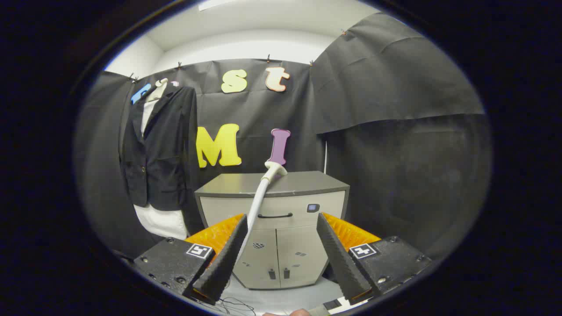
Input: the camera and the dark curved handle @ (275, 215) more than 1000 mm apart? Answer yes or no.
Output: No
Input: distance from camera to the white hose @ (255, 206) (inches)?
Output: Close to 15.6 in.
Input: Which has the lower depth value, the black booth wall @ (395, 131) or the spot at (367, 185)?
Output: The black booth wall @ (395, 131) is nearer the lens.
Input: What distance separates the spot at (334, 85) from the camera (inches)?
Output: 27.1 in or so.
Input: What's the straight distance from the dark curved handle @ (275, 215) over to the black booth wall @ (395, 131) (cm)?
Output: Close to 58.2 cm.
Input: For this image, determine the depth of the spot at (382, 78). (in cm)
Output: It's roughly 35.3 cm from the lens.
